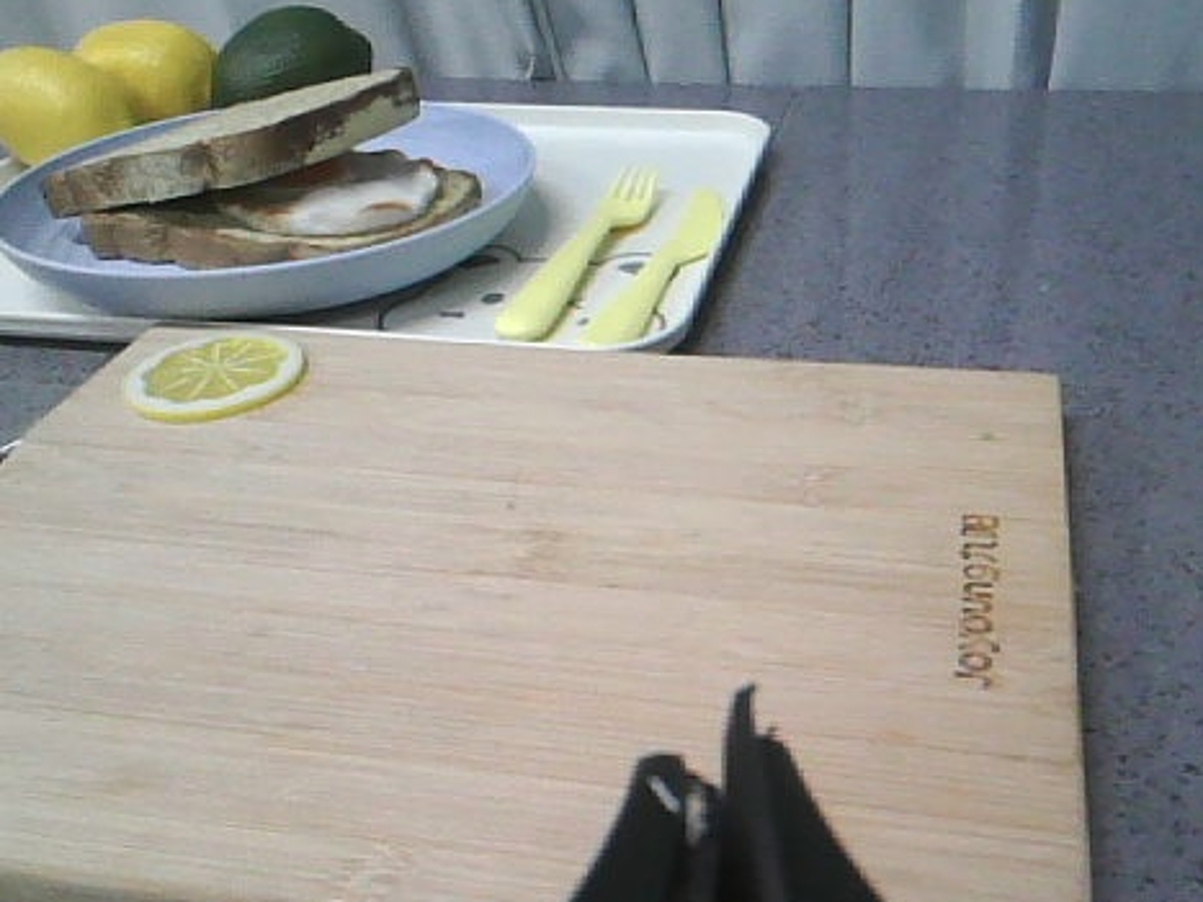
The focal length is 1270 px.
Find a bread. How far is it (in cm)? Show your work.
Location: (246, 143)
Opposite edges: (48, 199), (417, 94)
Span in the image = sqrt((417 - 48)**2 + (199 - 94)**2) = 384 px
Real span ~ 15.8 cm
Distance = focal length * real span / span in the image = 1270 * 15.8 / 384 = 52.3 cm
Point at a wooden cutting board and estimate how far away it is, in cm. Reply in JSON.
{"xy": [307, 676], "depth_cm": 31.4}
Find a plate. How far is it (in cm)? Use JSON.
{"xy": [470, 140], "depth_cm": 61.3}
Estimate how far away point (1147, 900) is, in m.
0.270
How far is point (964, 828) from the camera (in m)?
0.267
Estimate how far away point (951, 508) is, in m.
0.360
